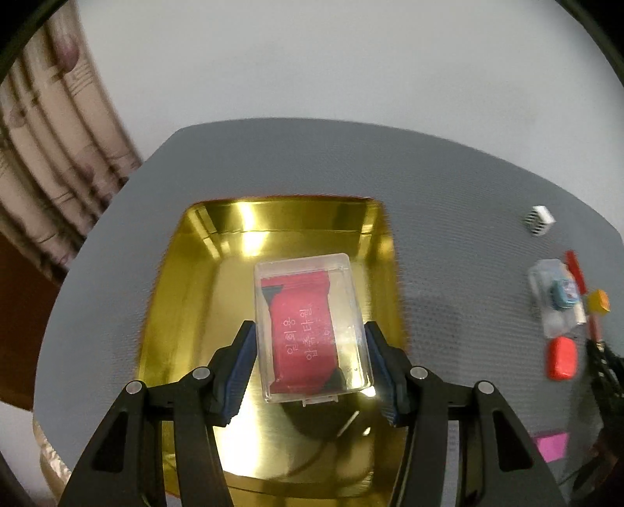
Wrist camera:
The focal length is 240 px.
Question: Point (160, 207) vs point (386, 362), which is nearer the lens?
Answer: Point (386, 362).

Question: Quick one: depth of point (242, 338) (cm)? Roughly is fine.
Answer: 10 centimeters.

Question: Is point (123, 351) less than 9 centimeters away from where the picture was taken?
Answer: Nope.

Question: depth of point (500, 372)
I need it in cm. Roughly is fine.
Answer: 14 centimeters.

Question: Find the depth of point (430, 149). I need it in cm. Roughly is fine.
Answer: 29 centimeters.

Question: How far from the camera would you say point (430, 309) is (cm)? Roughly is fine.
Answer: 18 centimeters.

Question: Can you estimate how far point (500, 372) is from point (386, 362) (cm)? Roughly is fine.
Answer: 15 centimeters.

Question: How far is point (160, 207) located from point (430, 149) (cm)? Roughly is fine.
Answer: 39 centimeters.

